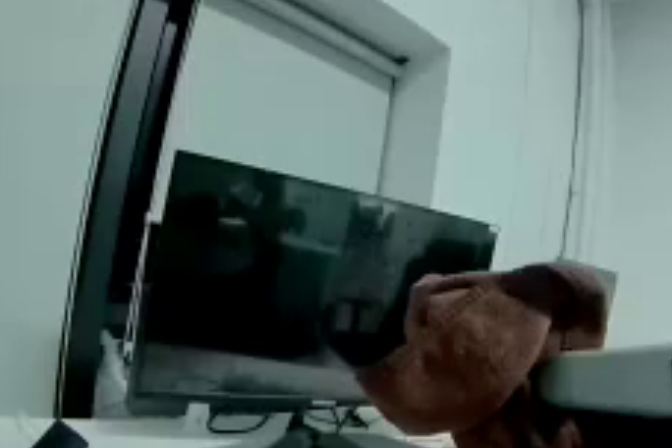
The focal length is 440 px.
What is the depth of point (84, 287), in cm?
90.8
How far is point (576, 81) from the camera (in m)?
1.998
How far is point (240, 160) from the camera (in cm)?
110.1
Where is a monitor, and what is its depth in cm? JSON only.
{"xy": [275, 281], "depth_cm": 67.0}
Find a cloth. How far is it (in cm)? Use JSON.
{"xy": [478, 334], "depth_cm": 18.6}
